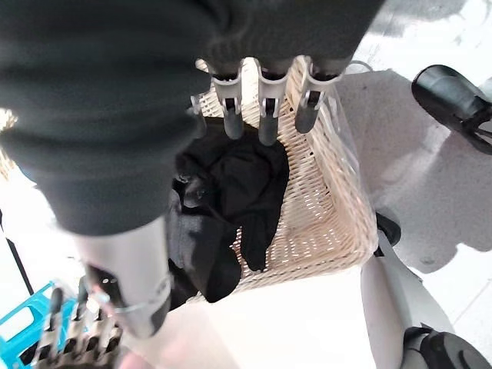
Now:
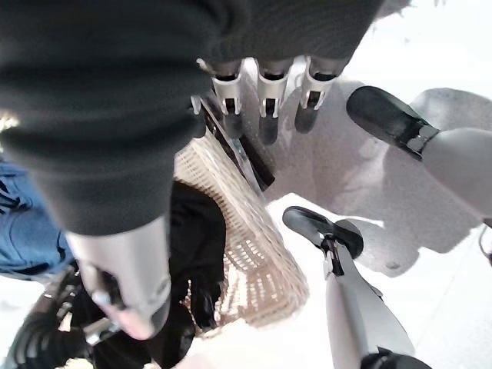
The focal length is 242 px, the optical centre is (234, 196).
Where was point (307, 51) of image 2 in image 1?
on the gripper
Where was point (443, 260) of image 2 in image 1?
[483, 259]
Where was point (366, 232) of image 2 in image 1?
[406, 223]
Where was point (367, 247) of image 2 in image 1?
[403, 240]
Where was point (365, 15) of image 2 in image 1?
on the gripper
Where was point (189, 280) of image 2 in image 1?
[242, 223]
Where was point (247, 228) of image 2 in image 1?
[305, 183]
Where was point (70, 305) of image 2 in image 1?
hidden
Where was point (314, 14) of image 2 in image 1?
on the gripper
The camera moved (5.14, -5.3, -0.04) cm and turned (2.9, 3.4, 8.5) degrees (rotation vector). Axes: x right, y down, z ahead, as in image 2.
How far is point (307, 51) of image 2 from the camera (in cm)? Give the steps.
Match in image 1: it moves with the camera, so can't triangulate
Depth by eye ≈ 7.6 cm
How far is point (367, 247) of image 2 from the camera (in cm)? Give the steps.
Match in image 1: (403, 240)
Lens distortion: small
Corrected for the turn = (403, 240) rotated by (-2.9, -3.4, -8.5) degrees = (389, 227)
Parallax in x = 389 − 367 = 22 px
Pixels from centre = 389 − 234 = 155 px
Depth = (focal length × move right − pixels from centre × move ahead) ÷ parallax = (242 × 5.14 − 155 × (-0.04)) ÷ 22 = (1243.88 − (-6.2)) ÷ 22 = 1250.08 ÷ 22 = 56.8 cm
